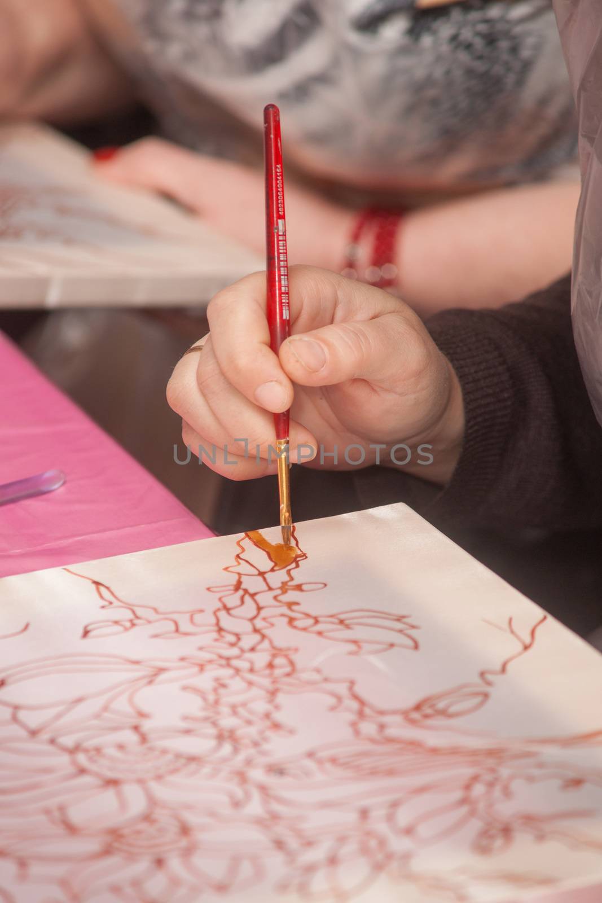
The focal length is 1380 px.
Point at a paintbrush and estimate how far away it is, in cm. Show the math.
Pixel: (278, 292)
Opposite edges: (271, 104), (285, 544)
Span in the image = sqrt((285 - 271)^2 + (544 - 104)^2) = 440 px
Physical span: about 15.4 cm
Distance from the camera = focal length * physical span / span in the image = 1380 * 15.4 / 440 = 48.3 cm
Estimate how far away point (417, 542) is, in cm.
46.4
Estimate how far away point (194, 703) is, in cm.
39.8
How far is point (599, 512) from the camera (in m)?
0.629
